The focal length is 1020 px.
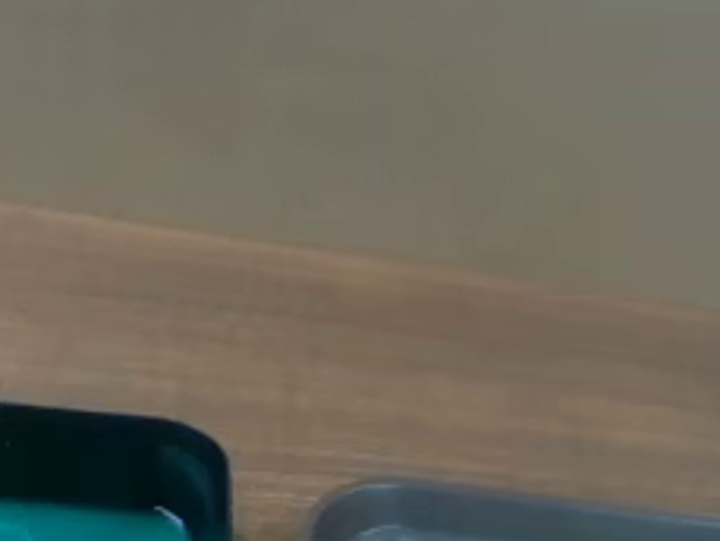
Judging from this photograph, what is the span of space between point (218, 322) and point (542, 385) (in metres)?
0.171

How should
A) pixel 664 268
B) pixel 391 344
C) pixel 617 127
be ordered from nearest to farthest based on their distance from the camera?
pixel 391 344, pixel 617 127, pixel 664 268

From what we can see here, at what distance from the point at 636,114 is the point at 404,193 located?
0.468 feet

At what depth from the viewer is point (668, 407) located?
1.774ft

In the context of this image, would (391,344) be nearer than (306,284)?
Yes

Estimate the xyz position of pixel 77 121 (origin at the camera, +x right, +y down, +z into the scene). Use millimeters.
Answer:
(-159, -83, 577)

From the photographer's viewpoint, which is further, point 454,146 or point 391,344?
point 454,146

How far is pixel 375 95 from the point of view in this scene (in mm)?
589

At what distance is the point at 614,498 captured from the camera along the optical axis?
17.77 inches

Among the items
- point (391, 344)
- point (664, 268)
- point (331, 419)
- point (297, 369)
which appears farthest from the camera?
point (664, 268)

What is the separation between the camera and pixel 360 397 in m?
0.483

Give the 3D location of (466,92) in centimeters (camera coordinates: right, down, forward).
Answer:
(6.0, -10.0, 59.5)

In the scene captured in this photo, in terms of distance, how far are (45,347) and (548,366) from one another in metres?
0.262

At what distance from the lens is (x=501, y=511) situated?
0.403 metres

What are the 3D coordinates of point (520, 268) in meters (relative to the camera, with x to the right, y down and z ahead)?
(0.100, 0.000, 0.648)

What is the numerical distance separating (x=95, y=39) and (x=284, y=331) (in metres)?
0.191

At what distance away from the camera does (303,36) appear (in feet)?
1.873

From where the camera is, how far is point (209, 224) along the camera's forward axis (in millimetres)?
613

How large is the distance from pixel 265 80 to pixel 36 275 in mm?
167

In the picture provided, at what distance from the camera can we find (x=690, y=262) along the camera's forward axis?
658mm

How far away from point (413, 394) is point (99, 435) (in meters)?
0.189

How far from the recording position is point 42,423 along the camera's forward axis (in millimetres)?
342

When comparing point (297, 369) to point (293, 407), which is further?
point (297, 369)
